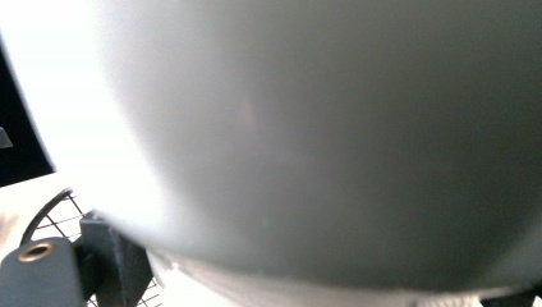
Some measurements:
the surface at <47, 242> → the surface at <18, 145> length ... 41.6 cm.
the surface at <47, 242> z distance from camera ... 6.2 cm.
range to the surface at <18, 145> ... 36.4 cm.
